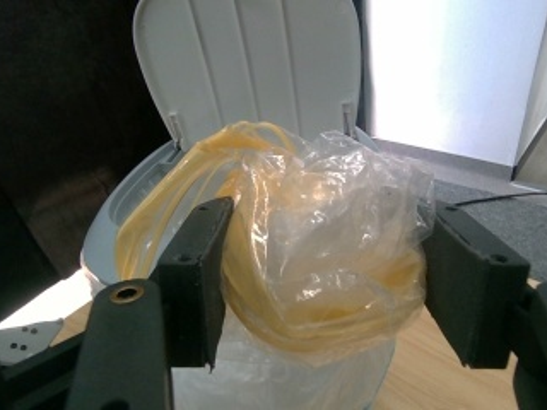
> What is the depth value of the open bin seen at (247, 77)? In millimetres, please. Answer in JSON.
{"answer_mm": 284}
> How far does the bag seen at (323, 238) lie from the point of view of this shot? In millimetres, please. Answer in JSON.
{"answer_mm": 87}
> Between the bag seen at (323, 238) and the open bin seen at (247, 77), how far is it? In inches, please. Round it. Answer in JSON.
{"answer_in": 9}
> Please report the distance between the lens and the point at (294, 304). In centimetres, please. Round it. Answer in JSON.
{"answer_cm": 8}
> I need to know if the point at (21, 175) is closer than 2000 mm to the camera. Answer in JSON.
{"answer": true}
